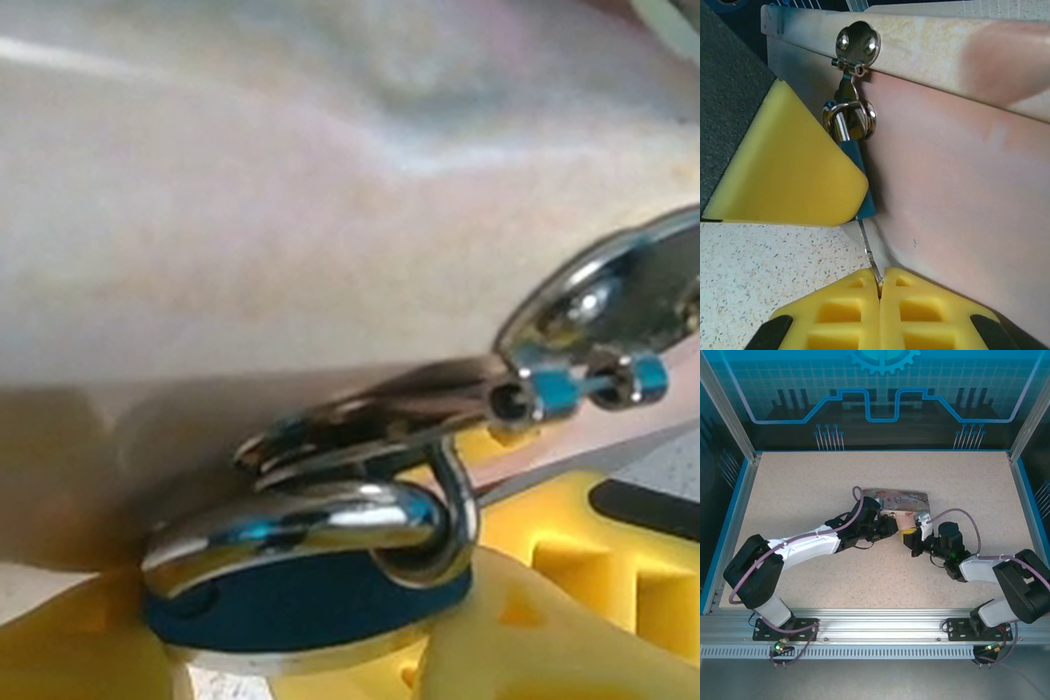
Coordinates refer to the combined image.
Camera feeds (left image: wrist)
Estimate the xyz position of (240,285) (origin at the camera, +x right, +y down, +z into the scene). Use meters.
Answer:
(-0.006, -0.004, 0.057)

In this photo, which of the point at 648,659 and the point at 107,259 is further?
the point at 648,659

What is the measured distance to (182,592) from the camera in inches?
3.01

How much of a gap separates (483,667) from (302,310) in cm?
3.0

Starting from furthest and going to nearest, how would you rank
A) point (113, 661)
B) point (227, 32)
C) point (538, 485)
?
point (538, 485) > point (113, 661) > point (227, 32)

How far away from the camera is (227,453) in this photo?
0.07m

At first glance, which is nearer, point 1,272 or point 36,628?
point 1,272

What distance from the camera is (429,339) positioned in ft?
0.23

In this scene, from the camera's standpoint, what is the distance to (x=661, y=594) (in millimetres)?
132

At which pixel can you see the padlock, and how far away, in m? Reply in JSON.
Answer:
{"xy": [310, 536], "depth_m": 0.072}

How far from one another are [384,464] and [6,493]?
0.087 feet

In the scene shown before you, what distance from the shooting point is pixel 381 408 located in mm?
76

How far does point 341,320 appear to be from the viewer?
0.212 ft

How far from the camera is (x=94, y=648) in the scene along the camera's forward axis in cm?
7.6

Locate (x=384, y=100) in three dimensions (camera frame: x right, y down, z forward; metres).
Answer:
(0.002, -0.013, 0.054)

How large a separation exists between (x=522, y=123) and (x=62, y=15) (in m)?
0.03

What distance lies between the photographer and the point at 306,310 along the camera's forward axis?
6.2 centimetres
